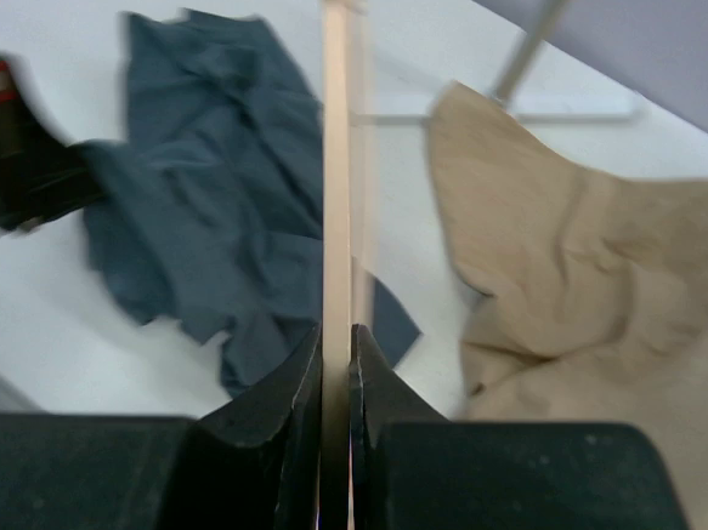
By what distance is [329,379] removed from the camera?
11.0 cm

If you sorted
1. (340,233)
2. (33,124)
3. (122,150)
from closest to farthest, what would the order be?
1. (340,233)
2. (33,124)
3. (122,150)

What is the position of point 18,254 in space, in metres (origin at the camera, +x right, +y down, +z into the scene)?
(-0.352, -0.011, 0.500)

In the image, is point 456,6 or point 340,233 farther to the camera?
point 456,6

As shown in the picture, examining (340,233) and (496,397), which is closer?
(340,233)

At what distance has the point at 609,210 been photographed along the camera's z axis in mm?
510

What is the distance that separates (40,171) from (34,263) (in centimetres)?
24.6

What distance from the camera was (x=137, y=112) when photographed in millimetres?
547

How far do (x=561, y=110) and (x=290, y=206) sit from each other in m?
0.35

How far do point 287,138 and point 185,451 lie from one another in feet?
1.61

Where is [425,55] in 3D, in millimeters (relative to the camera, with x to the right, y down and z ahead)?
(92, -268, 613)

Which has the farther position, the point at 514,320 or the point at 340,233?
the point at 514,320

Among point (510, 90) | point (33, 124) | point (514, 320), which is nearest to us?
point (33, 124)

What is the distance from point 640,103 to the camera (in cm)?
58.8

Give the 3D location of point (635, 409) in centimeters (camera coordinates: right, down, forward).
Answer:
(18.6, 9.5, 30.5)

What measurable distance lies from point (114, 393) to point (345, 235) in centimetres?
42.8

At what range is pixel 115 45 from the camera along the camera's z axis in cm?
59.5

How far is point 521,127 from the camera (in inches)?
21.81

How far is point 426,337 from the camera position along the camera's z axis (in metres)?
0.49

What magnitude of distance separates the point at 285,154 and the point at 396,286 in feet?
0.59

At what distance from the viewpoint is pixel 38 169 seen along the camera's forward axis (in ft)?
0.98

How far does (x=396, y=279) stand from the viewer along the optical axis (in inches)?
20.08

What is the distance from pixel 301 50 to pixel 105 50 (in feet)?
0.79
